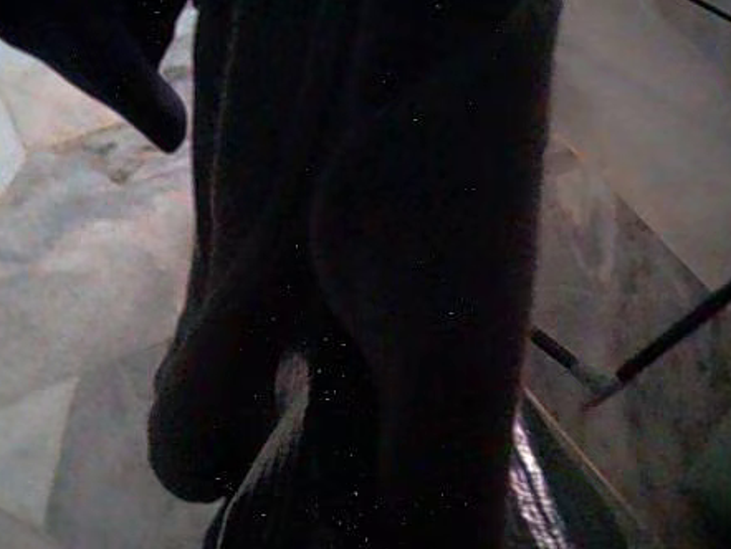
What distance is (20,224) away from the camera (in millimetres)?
826

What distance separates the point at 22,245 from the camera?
815mm

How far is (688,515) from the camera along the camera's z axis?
817 mm

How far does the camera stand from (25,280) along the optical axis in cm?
79.9

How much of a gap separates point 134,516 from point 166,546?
0.156 feet

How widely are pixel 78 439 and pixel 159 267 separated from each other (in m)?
0.226

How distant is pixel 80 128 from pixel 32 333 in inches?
11.32

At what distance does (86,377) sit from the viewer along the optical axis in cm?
76.6

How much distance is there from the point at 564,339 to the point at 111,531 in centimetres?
59.0

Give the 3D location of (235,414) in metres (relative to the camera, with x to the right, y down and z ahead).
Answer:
(-0.019, 0.020, 0.096)

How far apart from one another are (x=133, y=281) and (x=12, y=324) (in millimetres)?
146

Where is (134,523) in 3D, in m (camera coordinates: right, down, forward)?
(-0.252, 0.272, 0.712)

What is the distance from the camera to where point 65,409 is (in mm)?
748

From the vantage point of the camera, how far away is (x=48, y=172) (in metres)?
0.858

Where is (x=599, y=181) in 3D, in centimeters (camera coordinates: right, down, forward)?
(32.9, -13.1, 96.1)

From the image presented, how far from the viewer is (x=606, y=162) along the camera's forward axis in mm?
974

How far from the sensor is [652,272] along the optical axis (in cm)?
92.1

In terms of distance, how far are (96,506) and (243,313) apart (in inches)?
28.75
